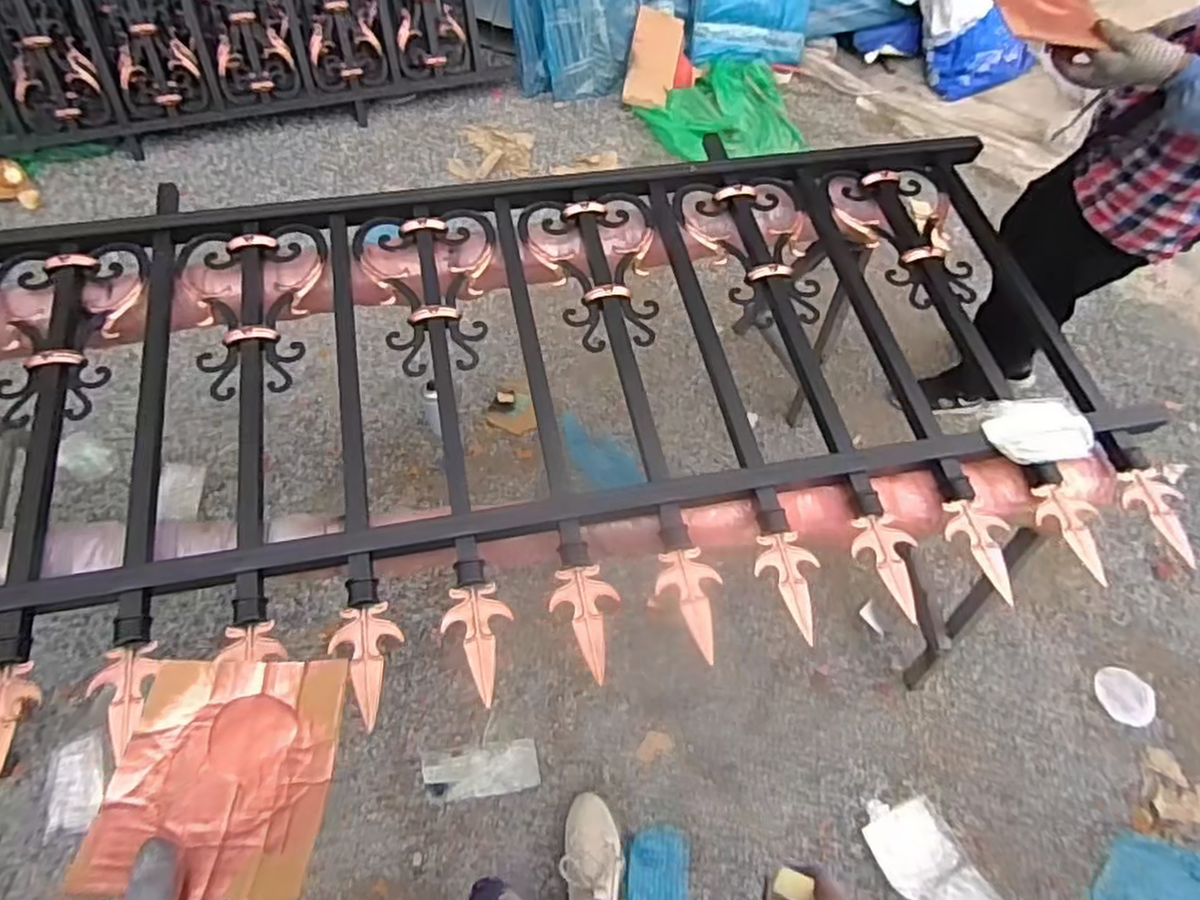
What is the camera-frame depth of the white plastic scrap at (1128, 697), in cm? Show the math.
Edges: (1094, 696), (1156, 696)
Real size across the line of sight: about 12.8 cm
Size in the image = 1156 - 1094 = 62 px
Focal length: about 700 px
Depth = focal length * real size / size in the image = 700 * 12.8 / 62 = 144.5 cm
